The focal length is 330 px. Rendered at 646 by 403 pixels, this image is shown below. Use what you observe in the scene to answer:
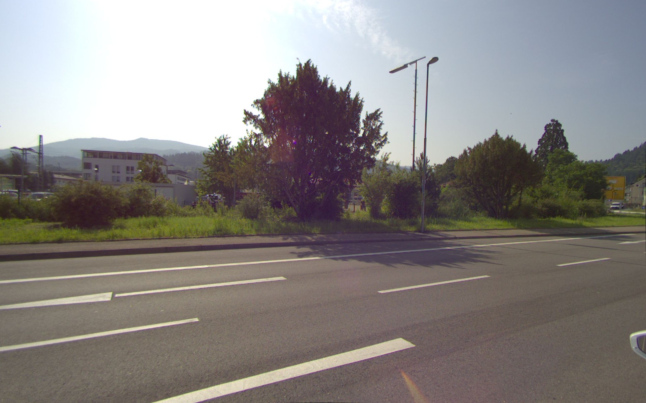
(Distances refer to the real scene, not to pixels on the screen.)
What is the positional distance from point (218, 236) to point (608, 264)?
38.4 ft

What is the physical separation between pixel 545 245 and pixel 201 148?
30.0m

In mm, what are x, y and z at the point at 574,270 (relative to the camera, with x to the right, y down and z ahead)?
(5866, 1507, 7813)

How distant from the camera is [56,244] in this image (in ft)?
30.1

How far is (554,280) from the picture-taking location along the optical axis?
6.73 meters

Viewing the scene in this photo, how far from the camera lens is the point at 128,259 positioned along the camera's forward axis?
8.29 metres

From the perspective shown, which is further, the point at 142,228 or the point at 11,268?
the point at 142,228

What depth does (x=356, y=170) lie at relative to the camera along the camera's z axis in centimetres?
1829

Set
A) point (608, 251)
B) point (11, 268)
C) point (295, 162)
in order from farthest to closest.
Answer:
point (295, 162) > point (608, 251) > point (11, 268)

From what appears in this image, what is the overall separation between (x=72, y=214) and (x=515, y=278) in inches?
552

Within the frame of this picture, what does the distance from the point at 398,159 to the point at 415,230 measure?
9.84 meters

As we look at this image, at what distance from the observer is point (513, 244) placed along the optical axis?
12613 millimetres

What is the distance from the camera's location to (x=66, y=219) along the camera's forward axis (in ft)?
39.7

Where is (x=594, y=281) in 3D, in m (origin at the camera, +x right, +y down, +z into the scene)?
(5.44, 1.51, 6.69)

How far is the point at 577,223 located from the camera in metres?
22.5

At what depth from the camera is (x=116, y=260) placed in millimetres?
8092

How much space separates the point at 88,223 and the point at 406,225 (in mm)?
13575

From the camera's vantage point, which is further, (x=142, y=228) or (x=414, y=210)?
(x=414, y=210)

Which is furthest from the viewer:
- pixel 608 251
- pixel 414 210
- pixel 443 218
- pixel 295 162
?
pixel 414 210

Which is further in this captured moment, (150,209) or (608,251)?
(150,209)

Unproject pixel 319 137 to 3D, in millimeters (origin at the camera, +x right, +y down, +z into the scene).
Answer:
(-295, -2957, 15309)

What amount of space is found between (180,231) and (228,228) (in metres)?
1.70

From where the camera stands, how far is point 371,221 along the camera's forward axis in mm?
16299
